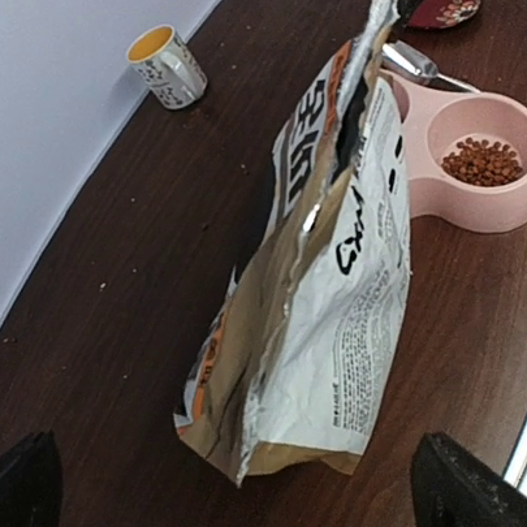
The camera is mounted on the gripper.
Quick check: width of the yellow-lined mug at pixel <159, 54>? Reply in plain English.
In reality, the yellow-lined mug at pixel <159, 54> is 8.3 cm wide.
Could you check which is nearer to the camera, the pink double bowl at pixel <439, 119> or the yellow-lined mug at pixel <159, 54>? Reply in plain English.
Of the yellow-lined mug at pixel <159, 54> and the pink double bowl at pixel <439, 119>, the one nearer the lens is the pink double bowl.
